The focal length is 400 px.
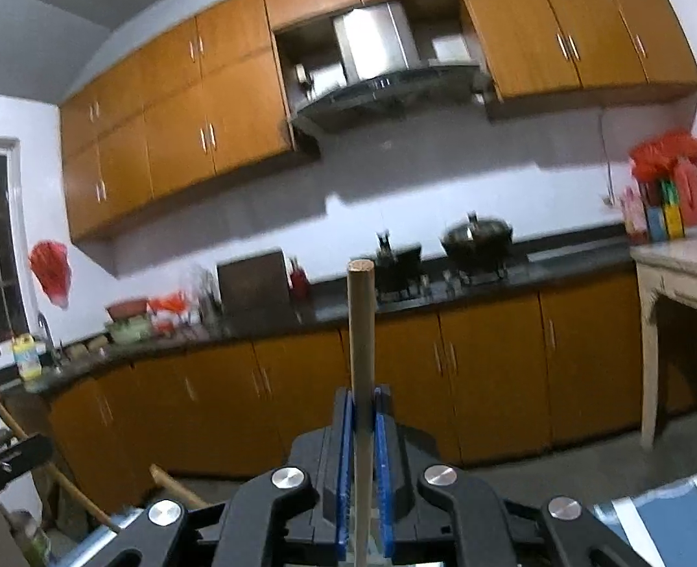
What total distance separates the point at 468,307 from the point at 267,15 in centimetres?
165.5

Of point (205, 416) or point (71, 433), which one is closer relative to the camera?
point (71, 433)

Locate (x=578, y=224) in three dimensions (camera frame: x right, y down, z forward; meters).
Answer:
(1.148, -0.305, 1.763)

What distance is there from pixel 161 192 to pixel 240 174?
0.446m

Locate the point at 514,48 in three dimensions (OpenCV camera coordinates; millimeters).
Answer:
(697, -1014, 1396)

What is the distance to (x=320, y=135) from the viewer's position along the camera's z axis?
1.991 metres

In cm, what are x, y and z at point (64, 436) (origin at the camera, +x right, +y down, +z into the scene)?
(-123.5, 64.3, 131.2)

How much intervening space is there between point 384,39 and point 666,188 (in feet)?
5.051

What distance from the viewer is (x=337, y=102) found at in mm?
1556

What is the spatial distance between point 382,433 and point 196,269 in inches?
92.52

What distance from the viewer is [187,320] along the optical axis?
224.7 centimetres

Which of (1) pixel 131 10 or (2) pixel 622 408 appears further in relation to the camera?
(1) pixel 131 10

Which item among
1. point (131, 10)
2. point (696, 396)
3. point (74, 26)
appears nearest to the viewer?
point (696, 396)

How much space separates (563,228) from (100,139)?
2640 mm

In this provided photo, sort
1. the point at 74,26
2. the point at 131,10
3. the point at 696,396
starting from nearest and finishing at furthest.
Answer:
1. the point at 696,396
2. the point at 74,26
3. the point at 131,10

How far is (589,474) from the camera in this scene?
1192mm

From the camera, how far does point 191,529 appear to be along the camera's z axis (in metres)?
0.064

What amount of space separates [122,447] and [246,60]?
6.455 ft

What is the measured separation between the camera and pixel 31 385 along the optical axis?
1.387 metres

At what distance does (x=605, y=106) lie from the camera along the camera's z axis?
1.616 metres

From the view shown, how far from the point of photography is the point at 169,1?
1.776 meters

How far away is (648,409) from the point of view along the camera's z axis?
1177 mm
